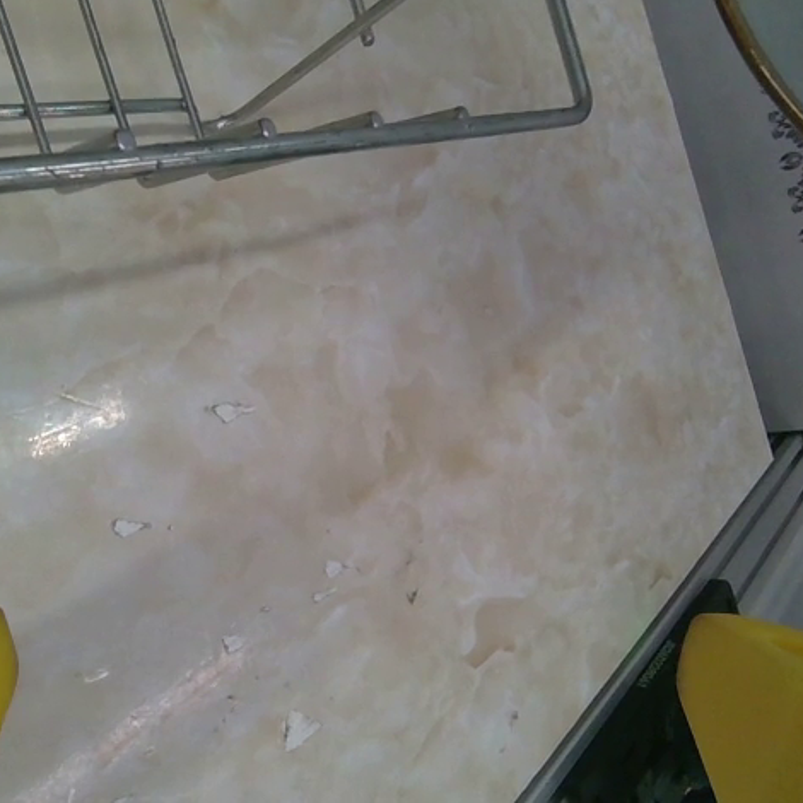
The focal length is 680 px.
Operator: Measured only along the gripper's pointing direction, how far away from the fingertips is the dish rack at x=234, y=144?
1. 5 cm 2. 15 cm 3. 8 cm 4. 3 cm
Robot: 1. 5 cm
Operator: How far do I need to slide sideways to line up with the dish rack? A rough figure will do.
Robot: 2 cm to the left.
Operator: What is the vertical displacement of the dish rack from the gripper axis in the end effector's frame?
1. 6 cm up 2. 6 cm down
Robot: 1. 6 cm up
